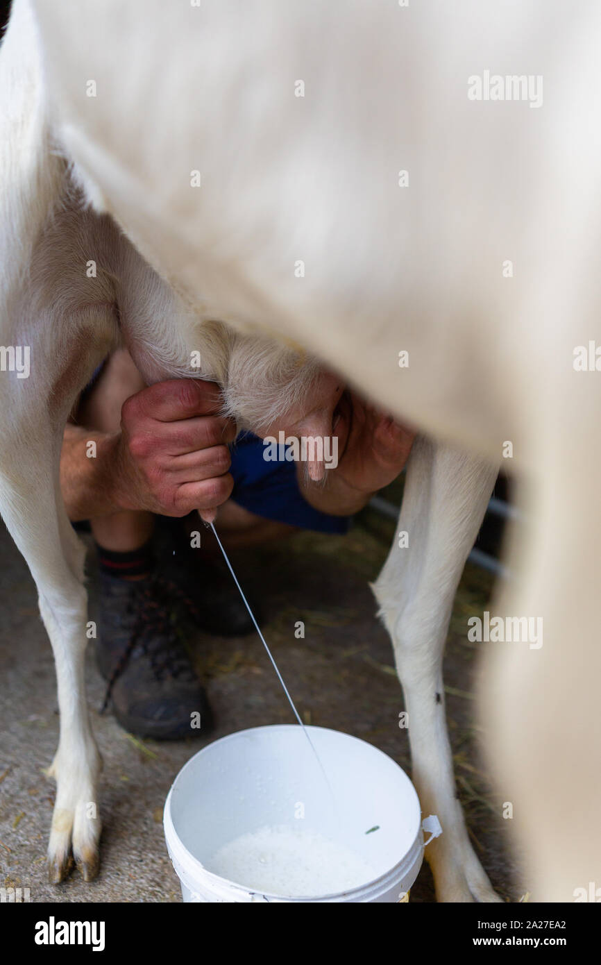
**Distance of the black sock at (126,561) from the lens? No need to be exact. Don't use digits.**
one hundred fifty-eight centimetres

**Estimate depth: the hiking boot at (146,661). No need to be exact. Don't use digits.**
one hundred fifty-five centimetres

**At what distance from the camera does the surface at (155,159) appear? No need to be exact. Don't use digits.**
eighty-five centimetres

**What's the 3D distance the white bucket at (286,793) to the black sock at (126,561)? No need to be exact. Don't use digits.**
forty-one centimetres

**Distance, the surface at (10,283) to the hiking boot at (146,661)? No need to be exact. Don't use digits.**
sixty-one centimetres

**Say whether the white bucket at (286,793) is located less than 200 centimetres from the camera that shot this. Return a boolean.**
true

